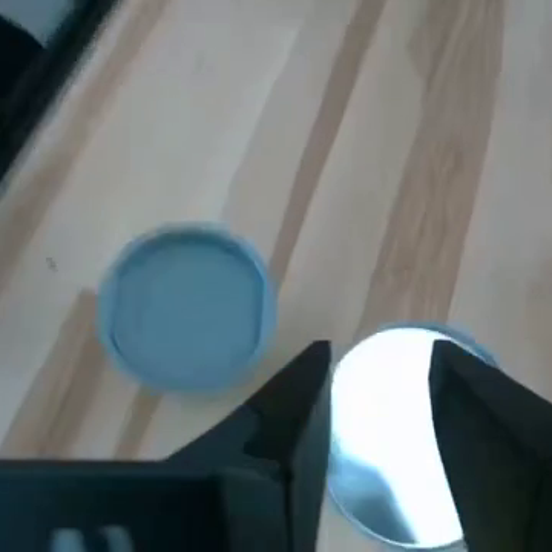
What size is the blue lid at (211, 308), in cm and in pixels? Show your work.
Real size ≈ 6.2 cm
Edges: (98, 308), (275, 308)
Apparent size = 275 − 98 = 177 px
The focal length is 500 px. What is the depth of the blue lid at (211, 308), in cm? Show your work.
Depth = focal length × real size / apparent size = 500 × 6.2 / 177 = 17.5 cm
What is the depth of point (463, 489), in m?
0.084
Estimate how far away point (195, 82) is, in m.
0.275
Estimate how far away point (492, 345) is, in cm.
27.0
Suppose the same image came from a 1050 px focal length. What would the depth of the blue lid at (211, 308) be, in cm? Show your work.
Depth = focal length × real size / apparent size = 1050 × 6.2 / 177 = 36.8 cm
